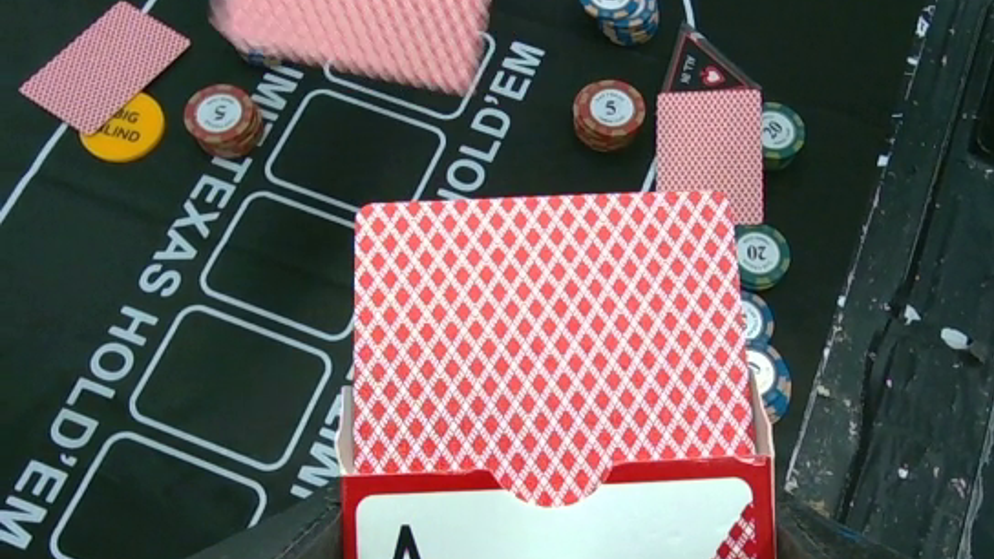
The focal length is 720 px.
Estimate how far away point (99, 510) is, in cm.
36.9
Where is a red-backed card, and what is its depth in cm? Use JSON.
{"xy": [708, 130], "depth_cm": 43.8}
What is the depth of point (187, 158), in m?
0.43
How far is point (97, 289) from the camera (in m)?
0.40
